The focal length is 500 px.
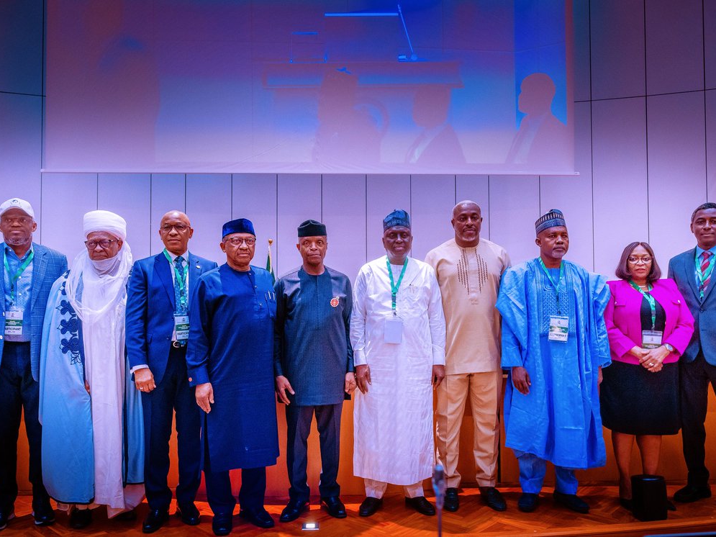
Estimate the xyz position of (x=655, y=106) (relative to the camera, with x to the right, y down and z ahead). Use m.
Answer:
(2.88, -1.57, 4.81)

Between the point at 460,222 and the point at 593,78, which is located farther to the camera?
the point at 593,78

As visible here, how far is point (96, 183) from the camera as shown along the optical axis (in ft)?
15.4

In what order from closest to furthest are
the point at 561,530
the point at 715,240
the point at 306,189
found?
the point at 561,530, the point at 715,240, the point at 306,189

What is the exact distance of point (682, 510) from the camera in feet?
9.80

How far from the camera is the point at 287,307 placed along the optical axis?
2.88 metres

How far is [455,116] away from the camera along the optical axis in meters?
4.00

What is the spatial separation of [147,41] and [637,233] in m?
4.71

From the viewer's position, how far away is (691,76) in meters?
4.70

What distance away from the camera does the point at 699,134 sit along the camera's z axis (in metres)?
4.73

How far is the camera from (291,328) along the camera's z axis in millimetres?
2850

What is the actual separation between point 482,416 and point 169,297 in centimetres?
201

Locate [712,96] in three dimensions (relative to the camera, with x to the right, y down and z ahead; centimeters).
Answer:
(332, -161, 467)

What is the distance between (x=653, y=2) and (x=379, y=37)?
9.32 ft

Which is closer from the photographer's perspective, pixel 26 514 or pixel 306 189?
pixel 26 514

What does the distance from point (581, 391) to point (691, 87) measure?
11.6 feet

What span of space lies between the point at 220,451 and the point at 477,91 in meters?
3.24

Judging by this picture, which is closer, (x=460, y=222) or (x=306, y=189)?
(x=460, y=222)

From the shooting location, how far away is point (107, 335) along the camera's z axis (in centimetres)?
277

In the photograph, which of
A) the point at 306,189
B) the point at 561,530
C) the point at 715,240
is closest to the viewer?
the point at 561,530

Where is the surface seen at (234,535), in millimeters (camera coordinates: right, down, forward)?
(-668, 1446, 2690)

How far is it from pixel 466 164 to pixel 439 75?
742 millimetres

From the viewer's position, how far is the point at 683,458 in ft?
11.3
